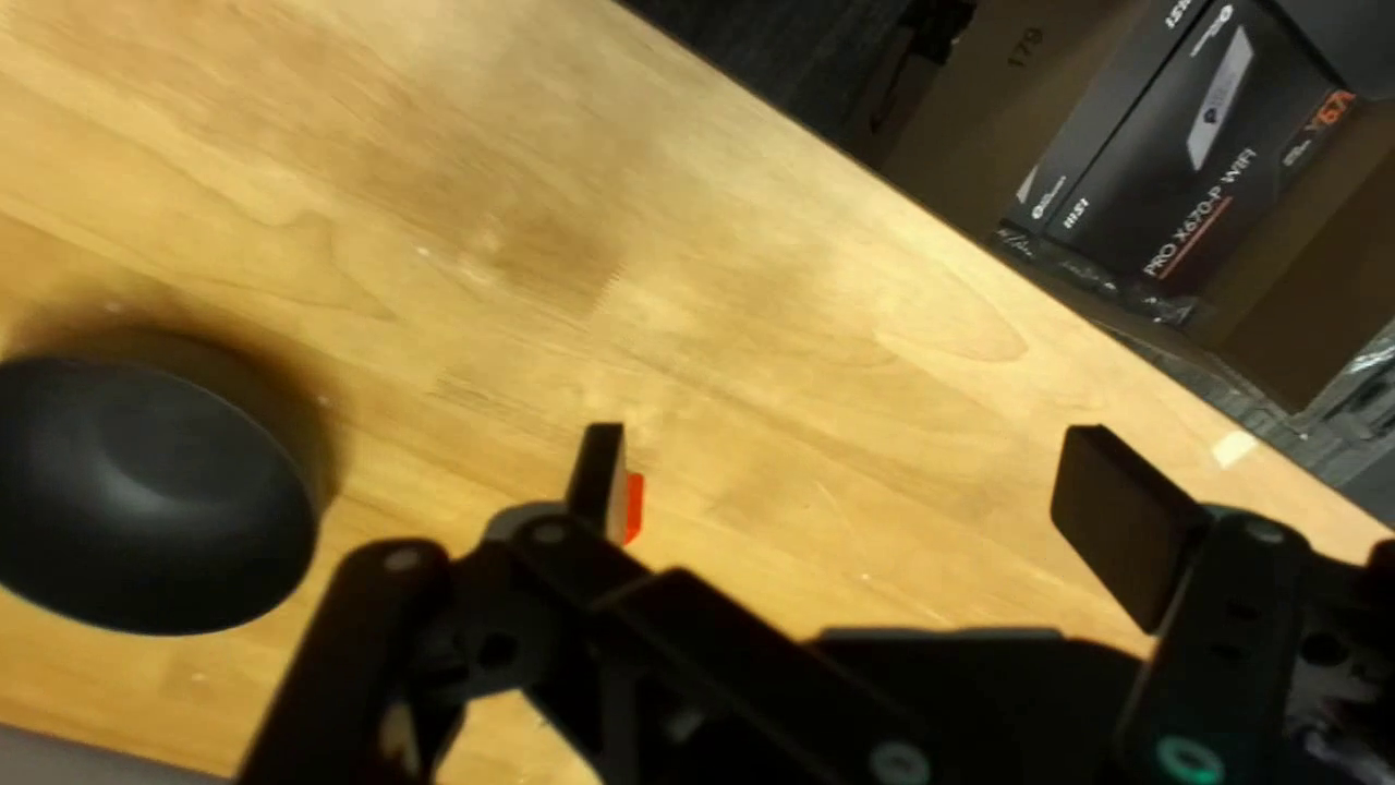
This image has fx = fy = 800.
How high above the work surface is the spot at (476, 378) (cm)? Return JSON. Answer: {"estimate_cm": 0.0}
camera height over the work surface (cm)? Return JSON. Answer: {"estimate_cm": 38.9}
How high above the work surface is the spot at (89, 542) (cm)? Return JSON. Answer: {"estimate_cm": 3.3}
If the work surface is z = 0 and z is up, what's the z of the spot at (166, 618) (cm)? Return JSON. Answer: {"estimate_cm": 4.9}
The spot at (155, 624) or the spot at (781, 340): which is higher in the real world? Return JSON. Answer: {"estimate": "spot at (155, 624)"}
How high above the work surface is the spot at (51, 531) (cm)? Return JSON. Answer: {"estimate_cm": 4.2}
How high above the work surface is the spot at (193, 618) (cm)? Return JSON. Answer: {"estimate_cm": 4.8}
